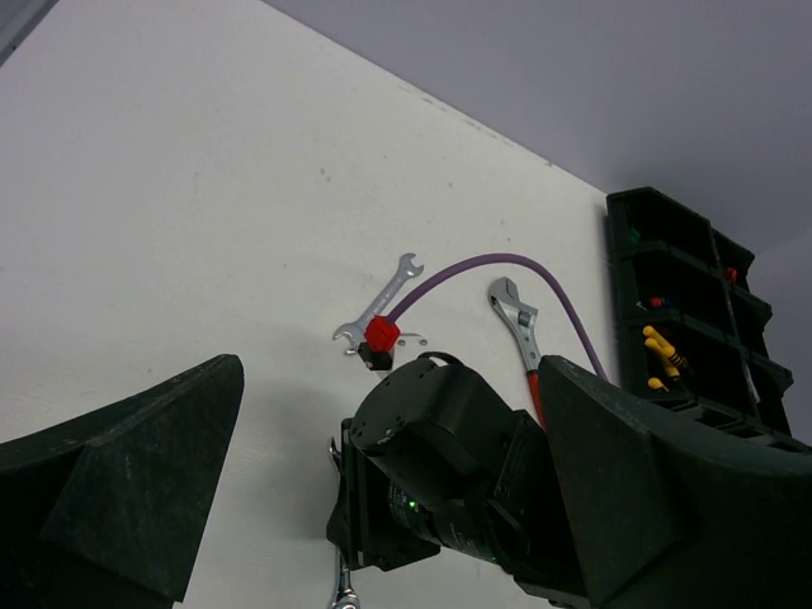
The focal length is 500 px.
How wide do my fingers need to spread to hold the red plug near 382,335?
It's about 2.4 cm across.
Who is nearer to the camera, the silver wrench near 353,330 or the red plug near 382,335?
The red plug is the nearer one.
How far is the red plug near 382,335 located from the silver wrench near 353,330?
Roughly 14.5 cm in a straight line.
